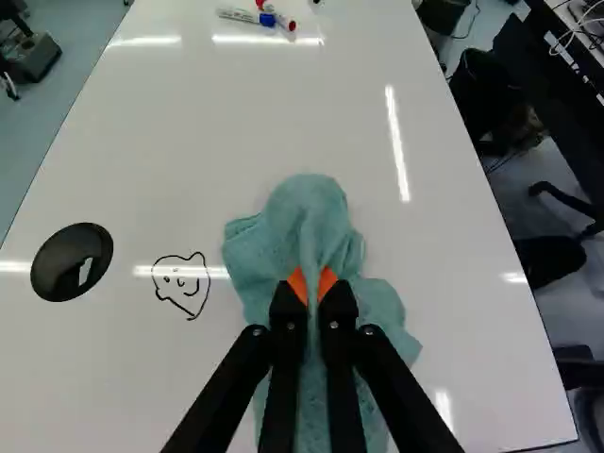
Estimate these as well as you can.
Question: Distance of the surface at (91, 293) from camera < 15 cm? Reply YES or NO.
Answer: NO

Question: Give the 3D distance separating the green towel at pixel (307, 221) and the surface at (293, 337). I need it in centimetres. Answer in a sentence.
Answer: Measured point to point, the green towel at pixel (307, 221) and the surface at (293, 337) are 7.7 cm apart.

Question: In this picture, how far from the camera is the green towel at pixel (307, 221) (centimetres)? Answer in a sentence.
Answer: Relative to the camera, the green towel at pixel (307, 221) sits at a depth of 16.2 cm.

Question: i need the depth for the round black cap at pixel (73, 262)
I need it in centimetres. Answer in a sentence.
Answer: From the viewpoint of this photo, the round black cap at pixel (73, 262) is 24.2 cm away.

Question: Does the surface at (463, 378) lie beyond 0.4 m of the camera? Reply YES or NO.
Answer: NO

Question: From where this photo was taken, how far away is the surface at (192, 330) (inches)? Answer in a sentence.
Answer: The range from the camera to the surface at (192, 330) is 8.7 in.

